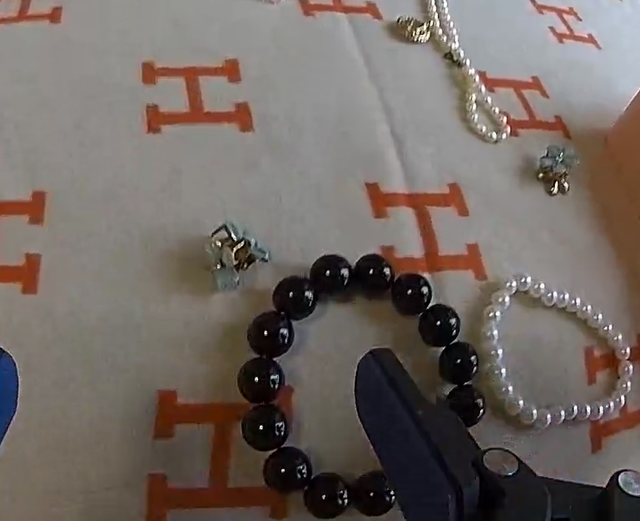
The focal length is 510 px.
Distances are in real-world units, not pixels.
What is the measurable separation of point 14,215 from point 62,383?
71mm

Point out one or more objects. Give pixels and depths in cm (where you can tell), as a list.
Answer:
- black bead bracelet (359,386)
- H-pattern blanket (59,122): 19.3 cm

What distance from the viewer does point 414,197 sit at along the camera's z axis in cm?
21.2

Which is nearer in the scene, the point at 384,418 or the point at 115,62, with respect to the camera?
the point at 384,418

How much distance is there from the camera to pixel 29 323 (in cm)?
15.8

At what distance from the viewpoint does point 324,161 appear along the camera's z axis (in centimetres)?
21.0

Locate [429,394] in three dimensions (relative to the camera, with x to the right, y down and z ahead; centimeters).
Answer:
(4.1, 4.8, 17.8)

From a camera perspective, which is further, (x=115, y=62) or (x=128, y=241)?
(x=115, y=62)

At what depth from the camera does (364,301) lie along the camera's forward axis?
0.19 metres

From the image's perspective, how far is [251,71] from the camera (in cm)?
22.4

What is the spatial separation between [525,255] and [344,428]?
0.356 ft

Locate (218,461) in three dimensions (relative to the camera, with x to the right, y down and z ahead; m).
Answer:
(-0.030, 0.066, 0.156)

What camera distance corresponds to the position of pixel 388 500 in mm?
153

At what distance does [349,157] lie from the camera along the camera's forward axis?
21.4cm

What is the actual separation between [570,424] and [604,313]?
0.06 metres

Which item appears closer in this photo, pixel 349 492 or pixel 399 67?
pixel 349 492

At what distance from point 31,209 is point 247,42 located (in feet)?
0.43

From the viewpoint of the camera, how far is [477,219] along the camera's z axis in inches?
8.46
